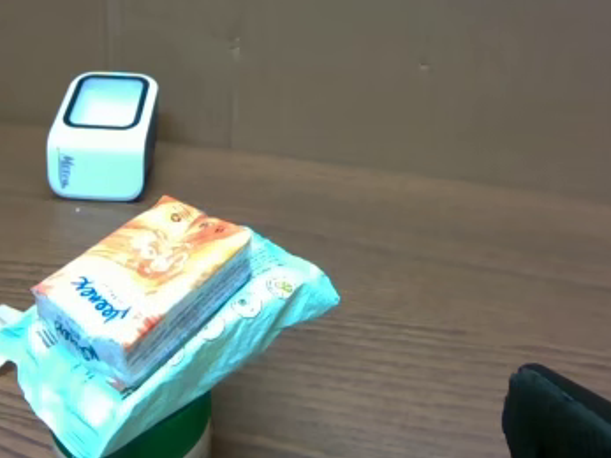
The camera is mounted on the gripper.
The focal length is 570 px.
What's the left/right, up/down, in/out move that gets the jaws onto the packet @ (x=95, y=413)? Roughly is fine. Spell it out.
Left by five centimetres; down by eight centimetres; forward by seven centimetres.
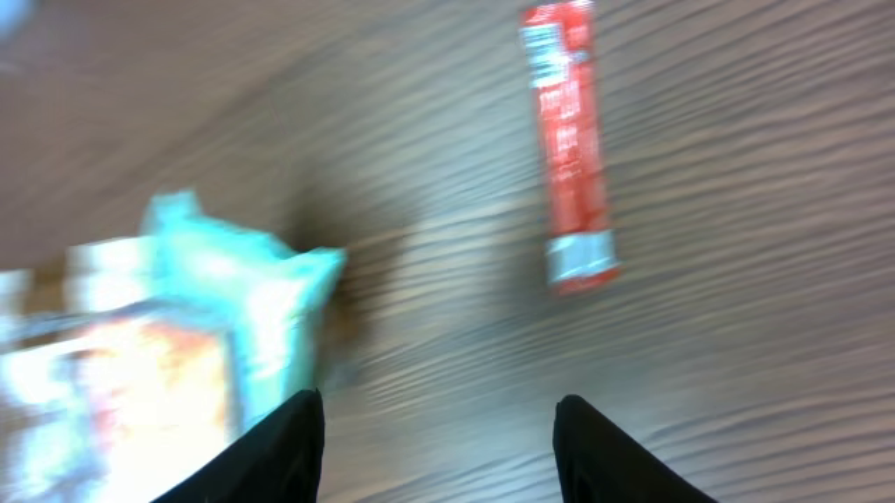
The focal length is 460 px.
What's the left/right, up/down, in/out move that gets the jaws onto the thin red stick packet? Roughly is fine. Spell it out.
Right by six centimetres; up by eight centimetres; forward by twenty centimetres.
